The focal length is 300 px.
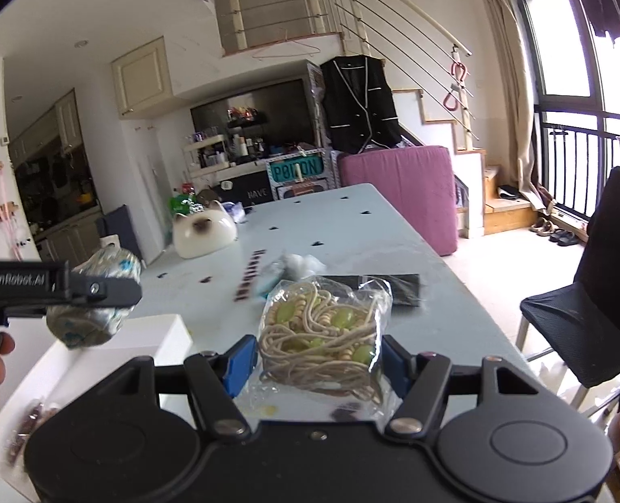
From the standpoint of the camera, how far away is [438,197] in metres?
1.815

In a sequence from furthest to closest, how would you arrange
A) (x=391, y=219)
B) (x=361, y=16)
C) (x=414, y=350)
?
(x=361, y=16), (x=391, y=219), (x=414, y=350)

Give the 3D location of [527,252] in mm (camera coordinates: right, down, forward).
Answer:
(1555, -9, 1749)

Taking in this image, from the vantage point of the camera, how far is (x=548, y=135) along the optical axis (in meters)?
1.841

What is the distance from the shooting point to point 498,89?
202.4 centimetres

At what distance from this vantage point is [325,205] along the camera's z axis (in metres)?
0.925

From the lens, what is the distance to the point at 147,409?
2.33 inches

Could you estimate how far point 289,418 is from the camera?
25.4cm

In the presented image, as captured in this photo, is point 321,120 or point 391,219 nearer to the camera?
point 391,219

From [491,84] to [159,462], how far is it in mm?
2997

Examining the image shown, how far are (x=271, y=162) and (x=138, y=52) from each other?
1.362 m

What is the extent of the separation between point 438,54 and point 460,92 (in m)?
0.318

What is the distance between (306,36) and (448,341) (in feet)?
6.442

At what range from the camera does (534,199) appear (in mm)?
2022

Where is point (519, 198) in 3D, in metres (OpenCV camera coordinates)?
(1.786, -0.477, 2.106)

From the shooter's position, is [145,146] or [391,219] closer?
[391,219]

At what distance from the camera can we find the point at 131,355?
38.4 centimetres

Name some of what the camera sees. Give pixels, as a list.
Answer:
- small dark packet [26,426]
- white box [111,361]
- black chair [580,309]
